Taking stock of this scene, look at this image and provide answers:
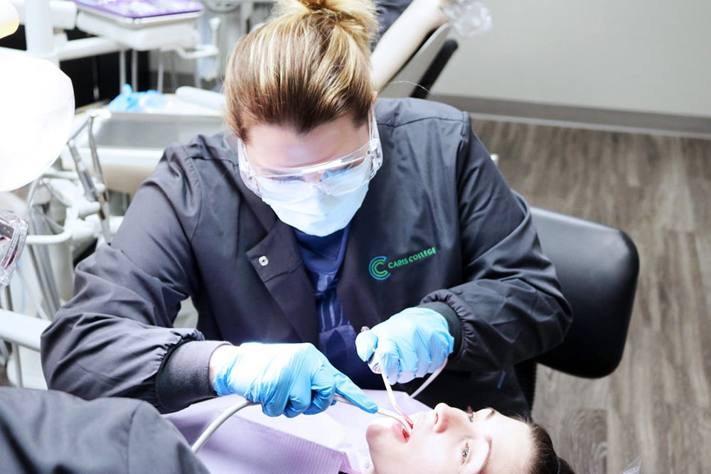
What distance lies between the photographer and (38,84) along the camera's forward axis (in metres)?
0.85

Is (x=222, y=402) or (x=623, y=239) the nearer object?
(x=222, y=402)

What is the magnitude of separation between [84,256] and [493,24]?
2.91 m

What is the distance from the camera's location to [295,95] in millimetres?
1089

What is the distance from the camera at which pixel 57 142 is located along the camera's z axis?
87 cm

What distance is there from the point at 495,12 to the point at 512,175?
1.12 m

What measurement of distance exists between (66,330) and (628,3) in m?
3.98

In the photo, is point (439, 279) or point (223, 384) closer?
point (223, 384)

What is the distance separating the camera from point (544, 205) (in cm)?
358

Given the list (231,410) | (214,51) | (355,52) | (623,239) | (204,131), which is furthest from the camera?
(214,51)

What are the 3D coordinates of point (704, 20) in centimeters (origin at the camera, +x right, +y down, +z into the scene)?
(200, -124, 419)

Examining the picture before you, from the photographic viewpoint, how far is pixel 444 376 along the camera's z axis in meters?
1.38

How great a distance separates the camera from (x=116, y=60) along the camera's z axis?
4.00 m

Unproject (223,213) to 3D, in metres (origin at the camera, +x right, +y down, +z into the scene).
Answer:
(-0.23, -0.04, 1.26)

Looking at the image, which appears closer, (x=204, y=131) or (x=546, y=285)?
(x=546, y=285)

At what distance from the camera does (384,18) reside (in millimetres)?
2061

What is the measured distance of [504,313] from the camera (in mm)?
1282

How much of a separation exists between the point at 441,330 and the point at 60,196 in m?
0.94

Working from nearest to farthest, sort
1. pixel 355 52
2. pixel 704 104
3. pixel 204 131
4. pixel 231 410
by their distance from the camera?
pixel 231 410
pixel 355 52
pixel 204 131
pixel 704 104

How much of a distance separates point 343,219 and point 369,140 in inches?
5.7

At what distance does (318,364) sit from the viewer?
105 centimetres

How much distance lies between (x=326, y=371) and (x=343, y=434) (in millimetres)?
204

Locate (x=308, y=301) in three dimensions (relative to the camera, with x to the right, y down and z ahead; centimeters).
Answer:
(-8, 11, 129)
